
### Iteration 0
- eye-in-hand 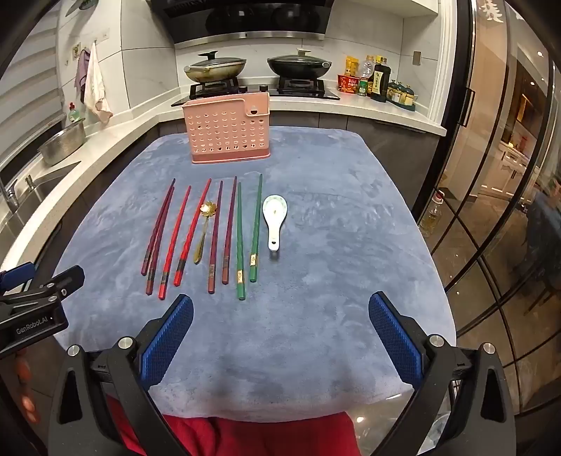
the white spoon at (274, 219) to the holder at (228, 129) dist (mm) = 241

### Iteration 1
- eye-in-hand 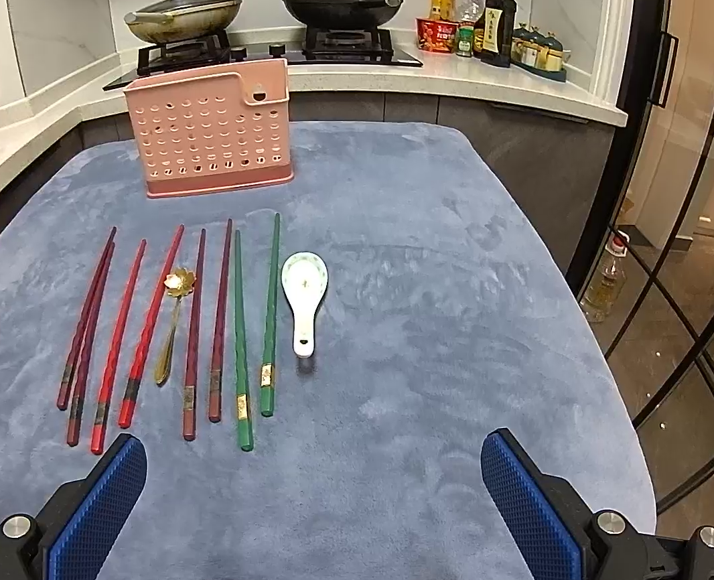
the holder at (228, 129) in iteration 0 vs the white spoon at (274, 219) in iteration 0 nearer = white spoon
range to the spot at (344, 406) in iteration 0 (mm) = 158
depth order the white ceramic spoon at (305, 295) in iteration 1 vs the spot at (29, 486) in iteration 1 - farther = white ceramic spoon at (305, 295) in iteration 1
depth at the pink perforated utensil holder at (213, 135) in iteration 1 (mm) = 428
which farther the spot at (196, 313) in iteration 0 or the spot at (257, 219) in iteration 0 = spot at (257, 219) in iteration 0
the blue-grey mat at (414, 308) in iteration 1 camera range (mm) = 338
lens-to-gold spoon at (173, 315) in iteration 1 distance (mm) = 321
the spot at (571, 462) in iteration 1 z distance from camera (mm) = 237
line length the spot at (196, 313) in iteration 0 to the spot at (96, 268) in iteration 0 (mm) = 214
